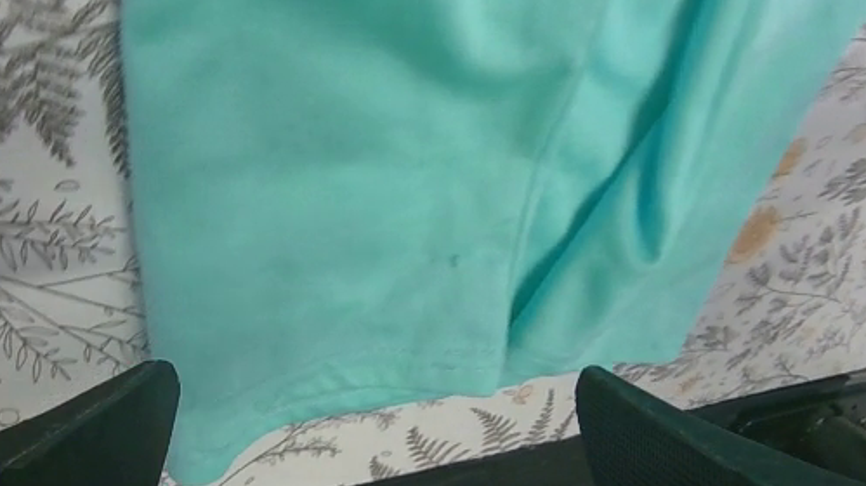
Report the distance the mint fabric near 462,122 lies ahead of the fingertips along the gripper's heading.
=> 7.8 cm forward.
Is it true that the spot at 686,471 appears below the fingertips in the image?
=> Yes.
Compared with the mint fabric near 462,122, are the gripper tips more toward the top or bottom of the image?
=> The gripper tips are nearer the bottom of the image than the mint fabric near 462,122.
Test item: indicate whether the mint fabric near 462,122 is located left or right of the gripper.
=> I'm going with right.
